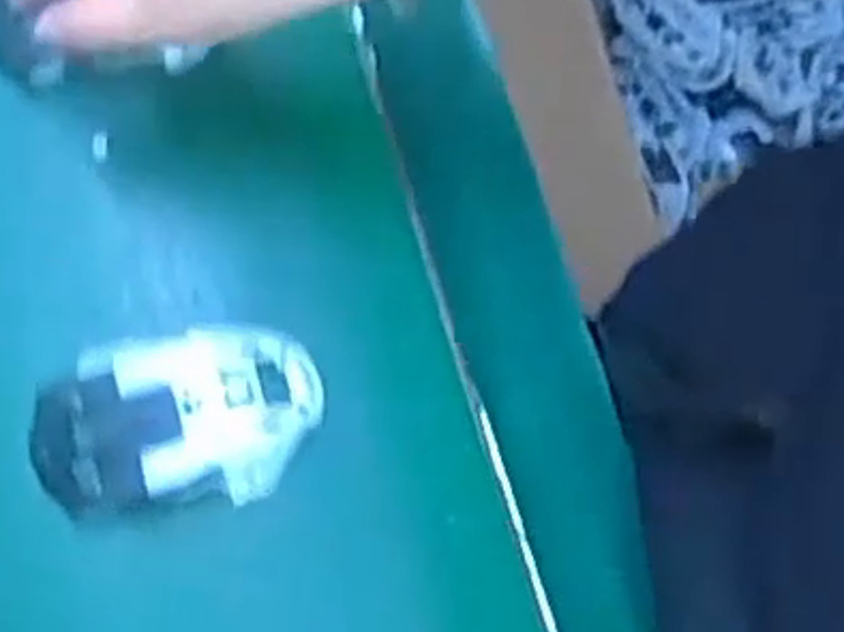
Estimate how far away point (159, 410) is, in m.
0.496
